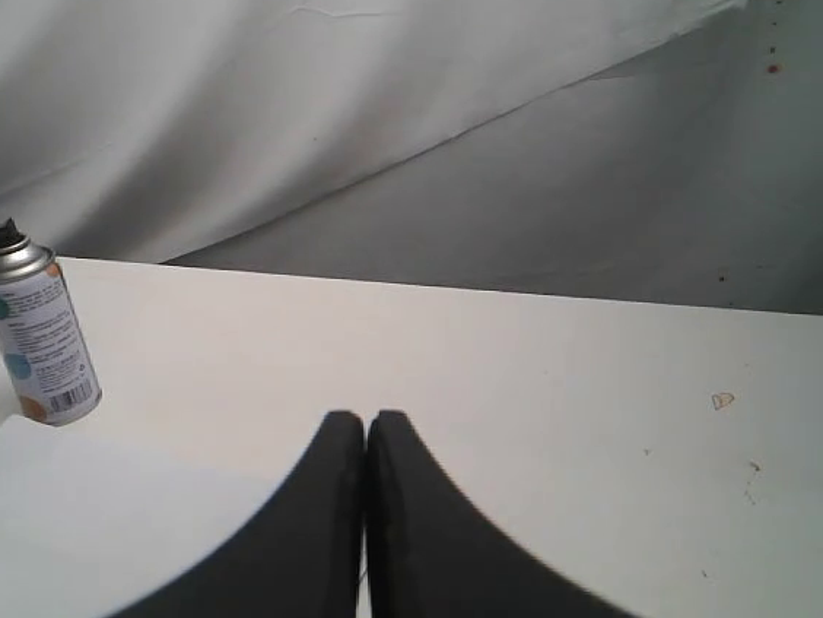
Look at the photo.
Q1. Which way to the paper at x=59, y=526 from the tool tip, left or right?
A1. left

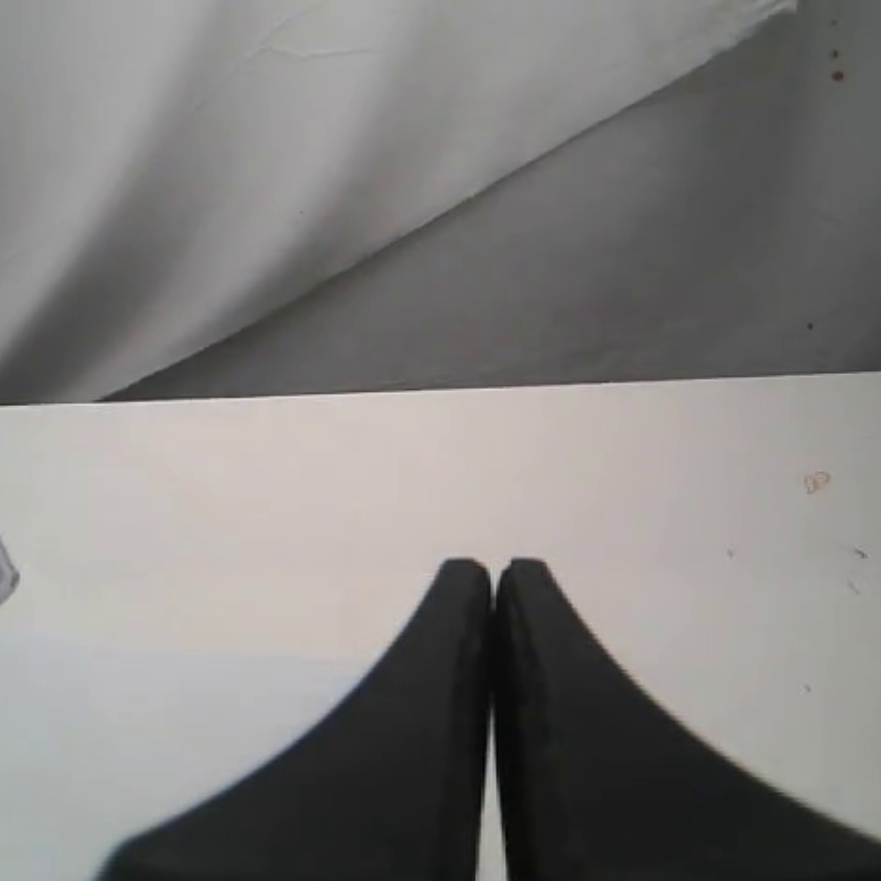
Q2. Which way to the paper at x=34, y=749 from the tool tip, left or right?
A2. left

